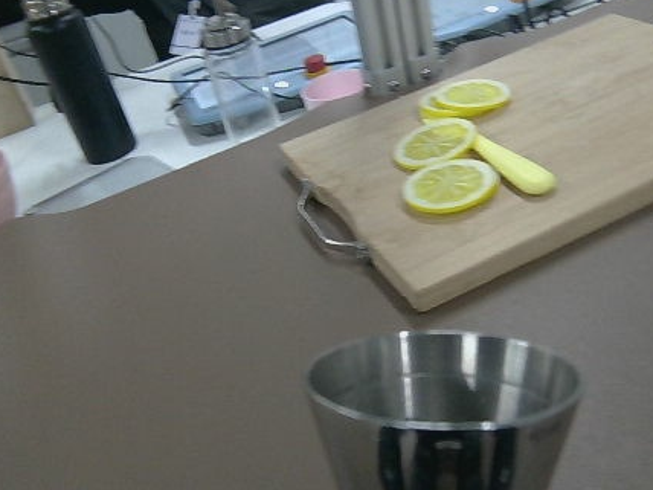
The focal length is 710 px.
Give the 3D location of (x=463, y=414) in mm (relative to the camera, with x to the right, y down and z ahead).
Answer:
(25, 31, 130)

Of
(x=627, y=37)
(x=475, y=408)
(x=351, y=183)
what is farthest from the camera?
(x=627, y=37)

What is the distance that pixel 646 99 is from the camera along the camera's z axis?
51.3 cm

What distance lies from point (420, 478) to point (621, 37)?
24.76 inches

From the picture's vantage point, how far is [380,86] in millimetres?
667

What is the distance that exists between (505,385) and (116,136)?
0.76 m

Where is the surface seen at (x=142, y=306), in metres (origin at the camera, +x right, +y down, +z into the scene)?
(-0.124, 0.042, 0.494)

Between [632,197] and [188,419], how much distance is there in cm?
28.6

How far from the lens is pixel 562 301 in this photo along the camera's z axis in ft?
1.24

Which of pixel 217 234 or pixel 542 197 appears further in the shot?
pixel 217 234

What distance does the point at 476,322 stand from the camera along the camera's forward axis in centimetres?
38.3

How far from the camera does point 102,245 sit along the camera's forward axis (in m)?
0.58

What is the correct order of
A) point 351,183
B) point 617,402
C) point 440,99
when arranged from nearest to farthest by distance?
point 617,402 < point 351,183 < point 440,99

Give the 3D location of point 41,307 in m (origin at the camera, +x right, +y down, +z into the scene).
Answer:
(-0.204, 0.045, 0.528)

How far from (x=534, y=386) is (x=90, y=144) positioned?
0.77m

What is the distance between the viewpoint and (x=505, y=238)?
1.339 feet

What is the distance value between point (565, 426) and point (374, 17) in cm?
57.4

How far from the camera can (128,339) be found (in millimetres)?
465

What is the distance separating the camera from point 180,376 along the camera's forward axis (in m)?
0.42

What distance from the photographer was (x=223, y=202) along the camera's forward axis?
59.8cm

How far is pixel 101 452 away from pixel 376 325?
0.530 feet

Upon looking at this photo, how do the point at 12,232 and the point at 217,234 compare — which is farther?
the point at 12,232

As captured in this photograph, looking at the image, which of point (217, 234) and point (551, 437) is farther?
point (217, 234)
